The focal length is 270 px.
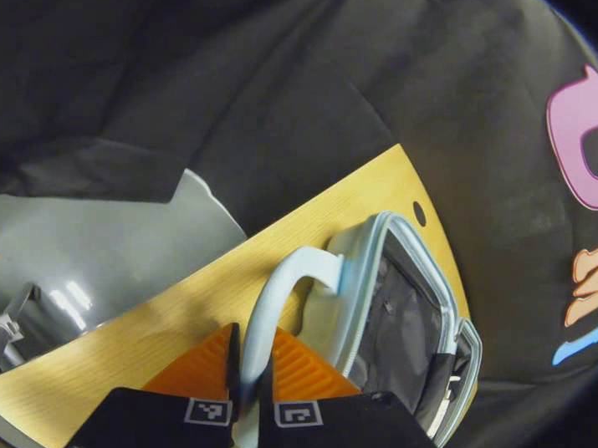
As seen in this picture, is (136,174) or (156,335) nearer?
(156,335)

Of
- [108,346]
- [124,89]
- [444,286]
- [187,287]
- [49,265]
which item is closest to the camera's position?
[108,346]

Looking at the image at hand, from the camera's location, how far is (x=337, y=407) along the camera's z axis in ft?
0.208

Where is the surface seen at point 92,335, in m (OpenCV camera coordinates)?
(-0.091, 0.060, 0.085)

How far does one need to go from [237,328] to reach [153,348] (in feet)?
0.145

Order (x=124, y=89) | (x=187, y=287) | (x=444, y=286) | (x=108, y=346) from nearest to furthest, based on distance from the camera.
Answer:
1. (x=108, y=346)
2. (x=187, y=287)
3. (x=444, y=286)
4. (x=124, y=89)

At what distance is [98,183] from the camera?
0.602 meters

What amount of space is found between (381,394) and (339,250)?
5.14 inches

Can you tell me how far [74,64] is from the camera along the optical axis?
24.7 centimetres

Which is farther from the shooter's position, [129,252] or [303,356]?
[129,252]

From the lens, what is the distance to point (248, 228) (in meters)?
0.972

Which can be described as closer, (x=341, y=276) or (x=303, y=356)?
(x=303, y=356)

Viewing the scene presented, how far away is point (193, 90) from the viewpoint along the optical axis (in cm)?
50.6

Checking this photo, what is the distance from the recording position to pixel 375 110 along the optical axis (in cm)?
54.7

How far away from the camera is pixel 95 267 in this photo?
23.49 inches

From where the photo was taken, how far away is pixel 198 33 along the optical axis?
35.6 cm

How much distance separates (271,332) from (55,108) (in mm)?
581

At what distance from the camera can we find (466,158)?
495 millimetres

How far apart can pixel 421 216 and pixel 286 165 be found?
1.330 feet

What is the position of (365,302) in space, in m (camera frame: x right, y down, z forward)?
(0.039, 0.050, 0.143)

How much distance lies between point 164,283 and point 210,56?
2.347ft

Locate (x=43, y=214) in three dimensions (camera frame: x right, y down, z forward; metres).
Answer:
(-0.746, -0.031, 0.523)

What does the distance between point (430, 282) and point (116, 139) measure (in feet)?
2.326
